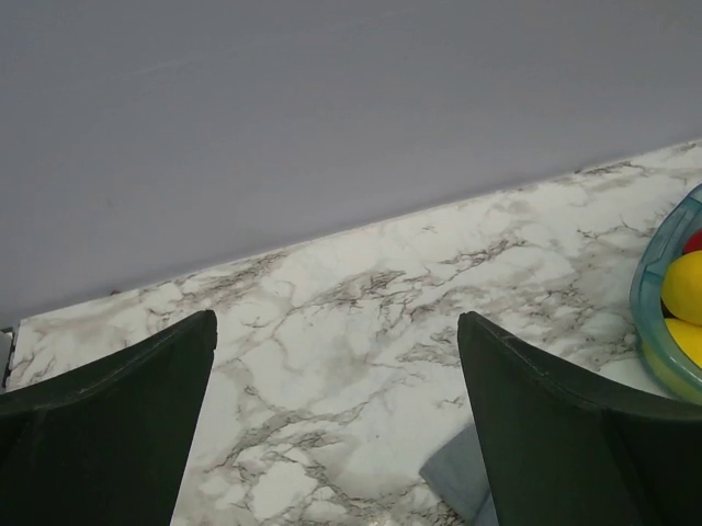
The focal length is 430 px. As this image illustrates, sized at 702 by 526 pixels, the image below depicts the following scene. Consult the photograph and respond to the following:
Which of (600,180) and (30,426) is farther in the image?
(600,180)

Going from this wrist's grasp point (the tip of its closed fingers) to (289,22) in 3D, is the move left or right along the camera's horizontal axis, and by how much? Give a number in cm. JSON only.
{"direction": "left", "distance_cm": 4.1}

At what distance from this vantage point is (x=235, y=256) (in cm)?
50.9

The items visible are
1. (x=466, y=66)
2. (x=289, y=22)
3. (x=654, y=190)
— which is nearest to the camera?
(x=289, y=22)

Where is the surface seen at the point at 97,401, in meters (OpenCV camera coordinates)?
(-0.049, 0.025, 0.081)

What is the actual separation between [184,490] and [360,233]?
0.315 meters

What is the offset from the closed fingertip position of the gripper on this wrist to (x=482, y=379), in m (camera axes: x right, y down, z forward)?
(0.043, 0.013, -0.026)

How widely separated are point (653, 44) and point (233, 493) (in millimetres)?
574

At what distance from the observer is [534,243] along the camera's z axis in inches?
18.99

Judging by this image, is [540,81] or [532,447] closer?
[532,447]

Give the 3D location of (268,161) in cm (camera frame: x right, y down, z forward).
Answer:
(-8.2, -10.2, 41.0)

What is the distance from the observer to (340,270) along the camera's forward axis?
0.486 metres

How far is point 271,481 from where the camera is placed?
1.236ft

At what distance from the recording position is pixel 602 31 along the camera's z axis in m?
0.384

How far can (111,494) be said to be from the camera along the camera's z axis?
86 mm

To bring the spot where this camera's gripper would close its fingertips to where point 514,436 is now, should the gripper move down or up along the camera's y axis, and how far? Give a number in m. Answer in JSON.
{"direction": "down", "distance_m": 0.020}

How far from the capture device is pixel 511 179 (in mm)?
522

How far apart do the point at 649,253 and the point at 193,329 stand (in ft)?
1.299

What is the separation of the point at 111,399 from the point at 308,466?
13.04 inches

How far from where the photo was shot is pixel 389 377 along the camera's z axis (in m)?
0.417

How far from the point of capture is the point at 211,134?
0.369 metres

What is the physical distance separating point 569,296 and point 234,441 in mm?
364

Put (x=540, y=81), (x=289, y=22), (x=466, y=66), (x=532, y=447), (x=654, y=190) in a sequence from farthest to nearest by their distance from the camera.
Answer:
(x=654, y=190) > (x=540, y=81) > (x=466, y=66) > (x=289, y=22) > (x=532, y=447)

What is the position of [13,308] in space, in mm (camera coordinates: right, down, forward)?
(-385, 46, 481)

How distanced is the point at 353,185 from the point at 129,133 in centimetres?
21.9

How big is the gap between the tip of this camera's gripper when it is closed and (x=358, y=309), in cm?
31.0

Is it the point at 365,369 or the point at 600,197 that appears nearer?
the point at 365,369
